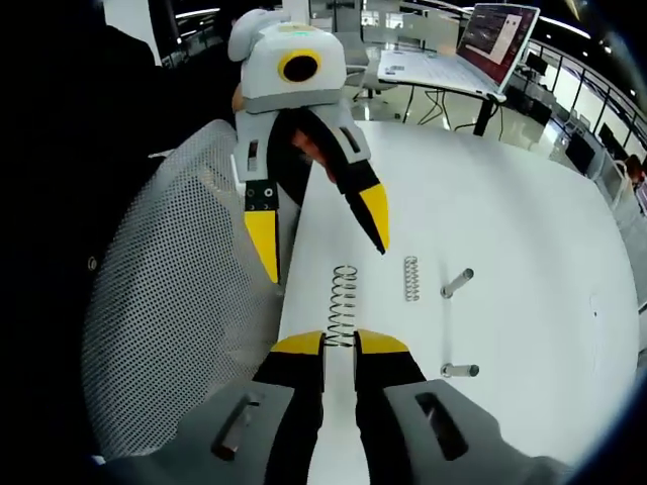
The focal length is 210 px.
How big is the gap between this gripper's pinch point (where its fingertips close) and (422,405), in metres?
0.08

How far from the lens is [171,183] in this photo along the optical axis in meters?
0.15

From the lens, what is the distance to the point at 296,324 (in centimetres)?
21.9

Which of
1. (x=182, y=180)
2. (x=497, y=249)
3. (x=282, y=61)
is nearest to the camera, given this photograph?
(x=282, y=61)

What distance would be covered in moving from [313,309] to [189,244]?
148 millimetres

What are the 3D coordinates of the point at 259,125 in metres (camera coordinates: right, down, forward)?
(-0.053, -0.083, 0.135)

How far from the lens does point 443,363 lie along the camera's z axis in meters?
0.18

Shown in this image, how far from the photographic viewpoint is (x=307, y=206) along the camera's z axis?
0.31 meters

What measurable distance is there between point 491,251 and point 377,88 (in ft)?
6.32

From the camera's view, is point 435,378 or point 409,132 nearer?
point 435,378

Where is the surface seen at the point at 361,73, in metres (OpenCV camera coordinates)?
(0.295, -1.656, 1.661)

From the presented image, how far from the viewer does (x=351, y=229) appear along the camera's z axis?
0.28 metres

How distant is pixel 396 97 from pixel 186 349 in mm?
2916

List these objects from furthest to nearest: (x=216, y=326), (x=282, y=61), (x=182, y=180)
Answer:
1. (x=216, y=326)
2. (x=182, y=180)
3. (x=282, y=61)

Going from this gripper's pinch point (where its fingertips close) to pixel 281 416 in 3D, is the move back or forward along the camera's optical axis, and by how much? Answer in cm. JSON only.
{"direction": "back", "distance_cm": 8.4}

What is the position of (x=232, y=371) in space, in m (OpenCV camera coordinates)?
(-0.110, 0.146, 0.184)

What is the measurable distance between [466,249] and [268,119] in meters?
0.28

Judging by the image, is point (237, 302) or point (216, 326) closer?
point (216, 326)

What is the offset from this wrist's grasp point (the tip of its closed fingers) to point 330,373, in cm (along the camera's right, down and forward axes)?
(-0.6, 7.6, 6.2)

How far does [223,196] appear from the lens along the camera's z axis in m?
0.21

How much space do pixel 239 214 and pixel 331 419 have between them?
0.801 feet

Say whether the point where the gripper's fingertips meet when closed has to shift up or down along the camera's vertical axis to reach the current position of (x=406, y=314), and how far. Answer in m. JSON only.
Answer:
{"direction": "down", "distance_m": 0.022}

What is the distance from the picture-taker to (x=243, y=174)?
0.425ft

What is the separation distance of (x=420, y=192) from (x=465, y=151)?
21.0cm

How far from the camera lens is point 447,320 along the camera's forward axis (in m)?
0.21

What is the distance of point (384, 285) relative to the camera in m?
0.24

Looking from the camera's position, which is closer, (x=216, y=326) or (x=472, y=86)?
(x=216, y=326)
